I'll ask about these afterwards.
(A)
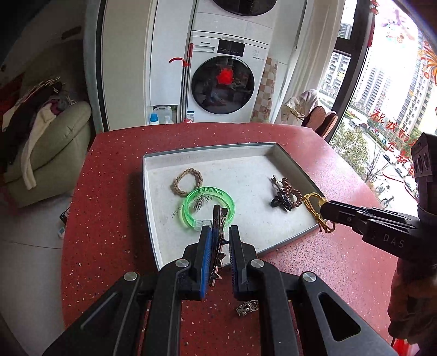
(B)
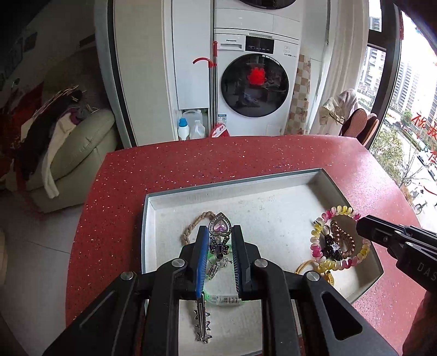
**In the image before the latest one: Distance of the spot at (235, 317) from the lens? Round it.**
Somewhere near 16 cm.

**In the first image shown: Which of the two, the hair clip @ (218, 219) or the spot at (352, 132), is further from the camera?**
My answer is the spot at (352, 132).

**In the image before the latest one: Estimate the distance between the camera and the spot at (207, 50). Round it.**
The camera is 87 cm from the spot at (207, 50).

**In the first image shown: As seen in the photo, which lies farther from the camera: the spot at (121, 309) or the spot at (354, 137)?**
the spot at (354, 137)

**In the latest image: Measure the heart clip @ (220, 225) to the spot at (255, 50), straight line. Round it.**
Looks like 115 cm.

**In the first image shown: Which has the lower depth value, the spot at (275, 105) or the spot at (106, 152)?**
The spot at (106, 152), I think.

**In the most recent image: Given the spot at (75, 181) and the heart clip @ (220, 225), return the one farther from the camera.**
The more distant is the spot at (75, 181).

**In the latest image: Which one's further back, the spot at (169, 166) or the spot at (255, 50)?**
Looks like the spot at (255, 50).

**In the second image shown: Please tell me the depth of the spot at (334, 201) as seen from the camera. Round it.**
23 cm, roughly.

